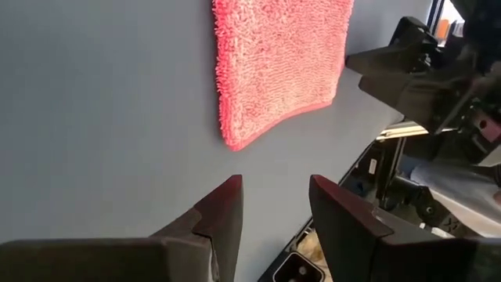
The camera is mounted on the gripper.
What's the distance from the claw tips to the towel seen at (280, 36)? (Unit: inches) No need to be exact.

Looks like 4 in.

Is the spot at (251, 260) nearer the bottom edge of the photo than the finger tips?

Yes.

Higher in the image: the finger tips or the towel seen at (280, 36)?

The towel seen at (280, 36) is higher in the image.

